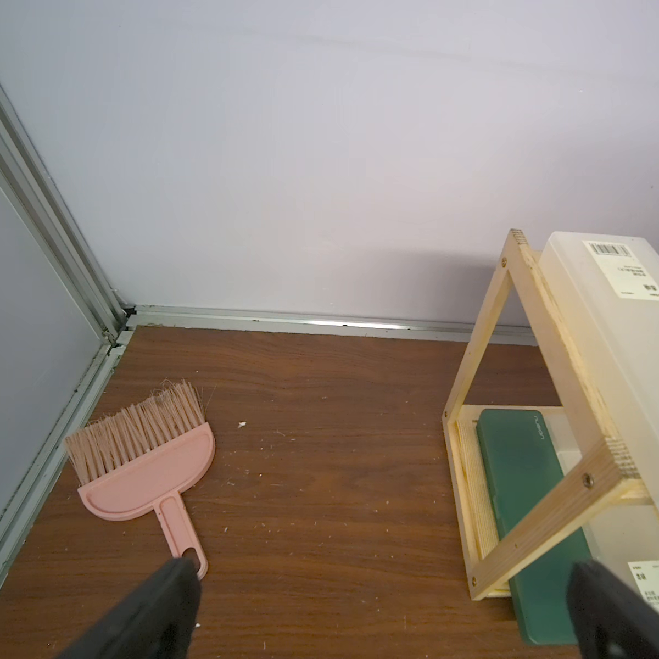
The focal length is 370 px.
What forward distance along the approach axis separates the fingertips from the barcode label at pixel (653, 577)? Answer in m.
Estimated 0.131m.
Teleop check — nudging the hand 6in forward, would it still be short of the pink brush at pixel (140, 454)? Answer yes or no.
Yes
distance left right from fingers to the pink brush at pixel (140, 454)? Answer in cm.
That's 24.4cm left.
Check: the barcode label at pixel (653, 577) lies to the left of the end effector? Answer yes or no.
No
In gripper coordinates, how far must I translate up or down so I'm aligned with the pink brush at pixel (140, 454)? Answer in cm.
The gripper should go 16.7cm down.
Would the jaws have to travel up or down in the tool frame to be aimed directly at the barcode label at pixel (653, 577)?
Move down.
